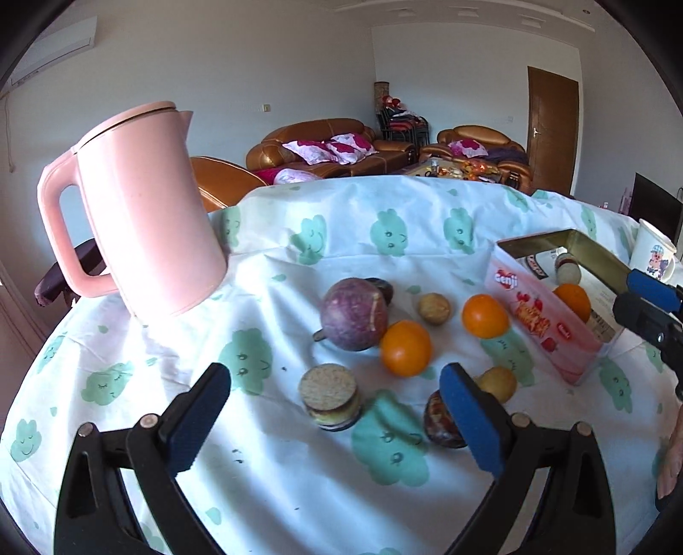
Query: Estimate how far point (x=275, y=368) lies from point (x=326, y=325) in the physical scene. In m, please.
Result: 0.05 m
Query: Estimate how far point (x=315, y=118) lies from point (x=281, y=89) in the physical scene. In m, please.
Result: 0.66 m
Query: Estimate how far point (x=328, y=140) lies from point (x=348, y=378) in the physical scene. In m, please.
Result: 3.06 m
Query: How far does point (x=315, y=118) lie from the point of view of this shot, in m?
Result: 2.78 m
